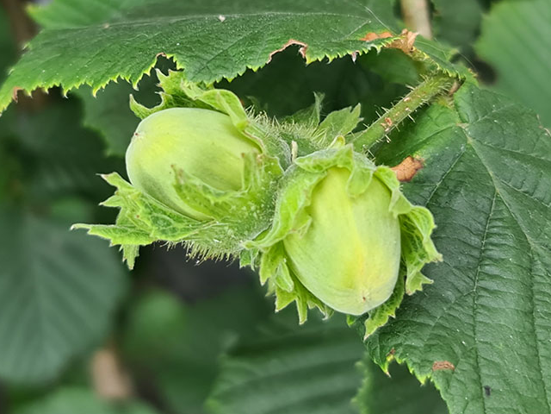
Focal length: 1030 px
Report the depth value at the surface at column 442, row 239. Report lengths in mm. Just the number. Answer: 137
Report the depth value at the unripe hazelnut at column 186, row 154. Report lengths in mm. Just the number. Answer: 125
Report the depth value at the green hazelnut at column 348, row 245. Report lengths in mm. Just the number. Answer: 121
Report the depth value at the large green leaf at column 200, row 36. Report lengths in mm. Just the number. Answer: 140
